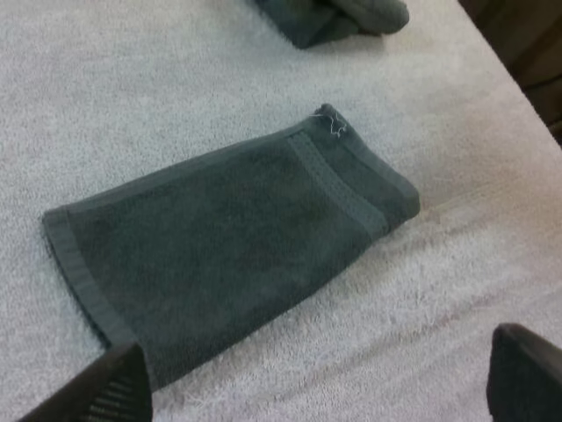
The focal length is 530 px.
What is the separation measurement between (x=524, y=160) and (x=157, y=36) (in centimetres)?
42.3

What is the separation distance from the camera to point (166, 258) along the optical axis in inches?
15.04

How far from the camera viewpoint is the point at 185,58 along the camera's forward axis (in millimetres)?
480

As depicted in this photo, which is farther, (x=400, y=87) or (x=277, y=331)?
(x=400, y=87)

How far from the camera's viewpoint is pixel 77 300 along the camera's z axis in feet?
1.14

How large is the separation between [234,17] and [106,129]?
194 millimetres

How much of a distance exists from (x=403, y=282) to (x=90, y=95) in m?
0.30

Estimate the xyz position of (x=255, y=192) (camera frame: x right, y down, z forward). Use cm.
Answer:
(-3.1, -2.3, 43.7)

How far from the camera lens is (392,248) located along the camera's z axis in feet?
1.56

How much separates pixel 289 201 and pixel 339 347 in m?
0.12

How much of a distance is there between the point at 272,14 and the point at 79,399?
51.7cm

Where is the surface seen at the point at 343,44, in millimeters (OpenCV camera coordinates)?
(54, -191, 582)

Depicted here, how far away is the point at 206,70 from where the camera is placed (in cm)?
48.4

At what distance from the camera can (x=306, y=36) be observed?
53.6 centimetres

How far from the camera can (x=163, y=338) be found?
356 millimetres

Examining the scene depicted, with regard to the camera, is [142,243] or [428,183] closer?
[142,243]

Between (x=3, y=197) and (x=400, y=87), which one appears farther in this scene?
(x=400, y=87)

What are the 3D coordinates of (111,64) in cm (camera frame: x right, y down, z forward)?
(-15.0, -12.8, 44.4)

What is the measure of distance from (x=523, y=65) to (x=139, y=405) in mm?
1446

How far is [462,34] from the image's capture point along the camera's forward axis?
690 mm

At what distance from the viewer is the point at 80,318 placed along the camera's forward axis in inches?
13.49
